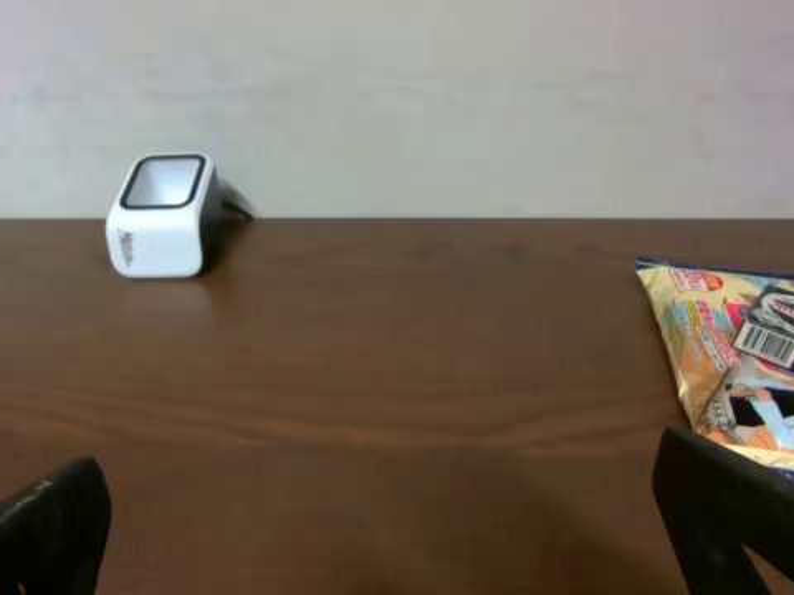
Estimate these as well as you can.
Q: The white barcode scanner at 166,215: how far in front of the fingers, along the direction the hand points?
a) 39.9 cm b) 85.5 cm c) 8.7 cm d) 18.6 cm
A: a)
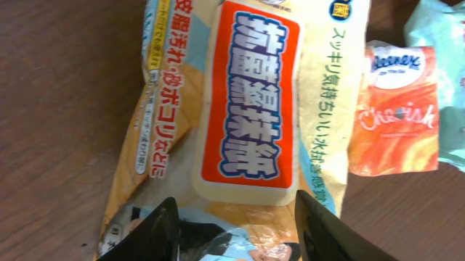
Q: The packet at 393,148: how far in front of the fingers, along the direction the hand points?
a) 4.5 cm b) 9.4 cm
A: a)
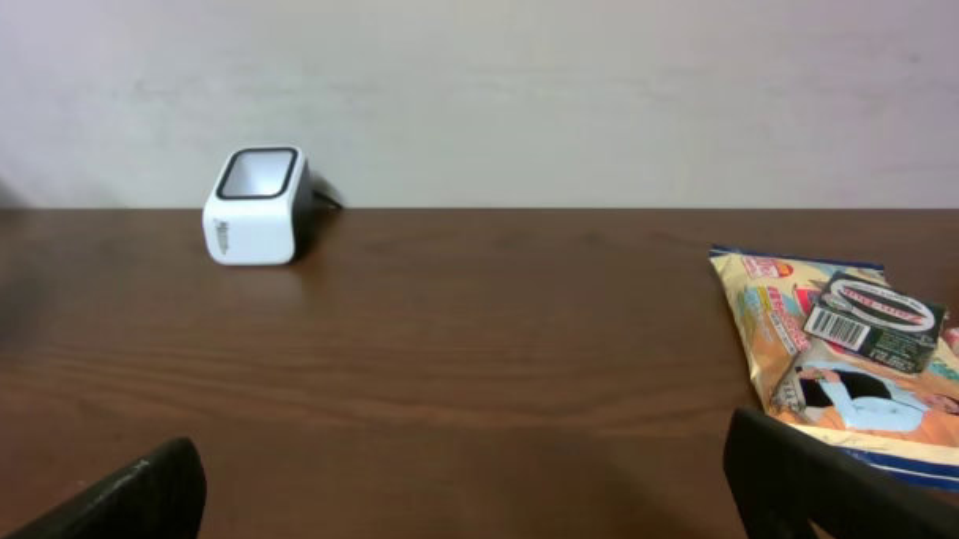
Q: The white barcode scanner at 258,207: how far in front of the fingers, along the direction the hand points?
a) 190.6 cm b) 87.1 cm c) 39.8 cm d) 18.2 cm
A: c)
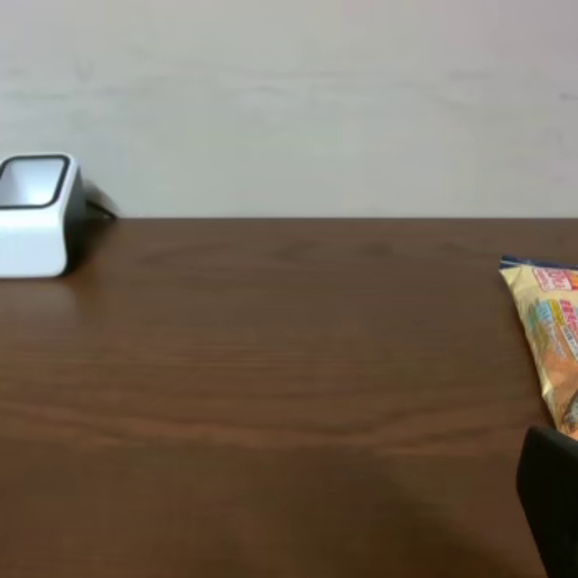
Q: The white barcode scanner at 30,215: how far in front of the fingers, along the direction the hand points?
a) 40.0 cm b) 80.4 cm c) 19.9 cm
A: a)
